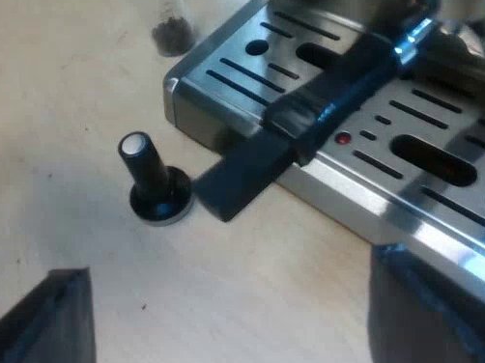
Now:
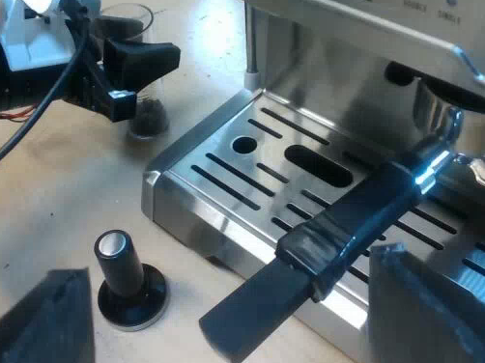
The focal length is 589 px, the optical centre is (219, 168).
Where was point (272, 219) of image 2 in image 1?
hidden
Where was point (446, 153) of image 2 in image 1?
[428, 21]
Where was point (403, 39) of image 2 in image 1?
out of view
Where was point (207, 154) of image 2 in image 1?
[221, 59]
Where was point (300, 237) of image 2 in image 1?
[282, 108]
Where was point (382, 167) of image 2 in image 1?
[364, 40]
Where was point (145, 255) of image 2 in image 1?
[171, 159]
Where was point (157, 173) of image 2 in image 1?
[176, 80]
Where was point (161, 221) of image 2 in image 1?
[184, 127]
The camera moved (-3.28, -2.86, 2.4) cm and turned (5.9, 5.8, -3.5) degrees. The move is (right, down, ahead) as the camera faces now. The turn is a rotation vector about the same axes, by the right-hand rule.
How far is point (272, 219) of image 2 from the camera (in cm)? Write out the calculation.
Same point in image 1: hidden, so can't triangulate
Depth ≈ 39.8 cm
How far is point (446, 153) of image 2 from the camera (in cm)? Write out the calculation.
Same point in image 1: (428, 21)
Lens distortion: small
Without the rotation = (428, 21) rotated by (-5.9, -5.8, 3.5) degrees = (366, 98)
Shift in x = 366 - 446 = -80 px
Pixels from centre = 366 - 219 = 147 px
Depth = (focal length * move right - pixels from centre * move ahead) / shift = (589 * (-3.28) - 147 * 2.4) / (-80) = (-1931.92 - 352.8) / (-80) = -2284.72 / (-80) = 28.6 cm
